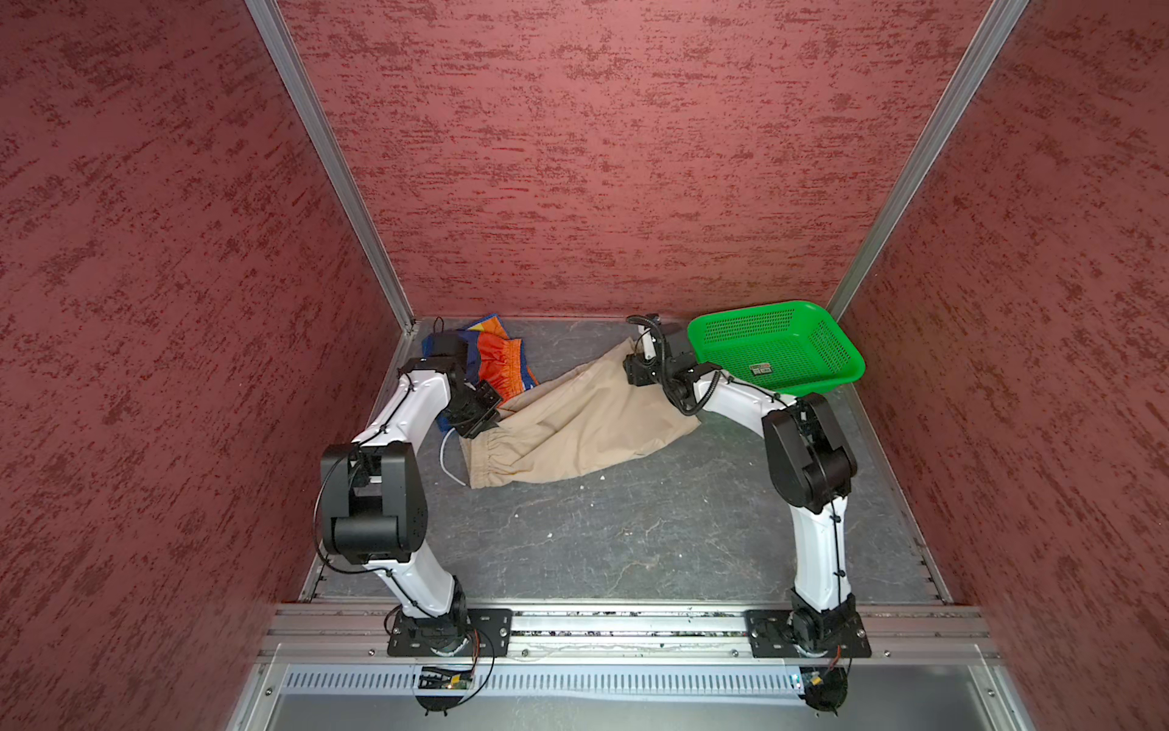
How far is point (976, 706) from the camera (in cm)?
71.1
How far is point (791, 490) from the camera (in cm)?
55.4
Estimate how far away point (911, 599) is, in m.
0.800
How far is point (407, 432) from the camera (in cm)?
52.1
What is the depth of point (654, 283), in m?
1.173
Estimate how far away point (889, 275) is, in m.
1.033
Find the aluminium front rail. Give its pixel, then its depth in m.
(964, 632), 0.776 m
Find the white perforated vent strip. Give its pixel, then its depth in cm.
(544, 683), 71.3 cm
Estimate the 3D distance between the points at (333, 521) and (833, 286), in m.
1.229
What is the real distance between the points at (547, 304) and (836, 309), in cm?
79.5
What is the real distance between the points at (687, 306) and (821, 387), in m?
0.424
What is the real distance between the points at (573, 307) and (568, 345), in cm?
12.3
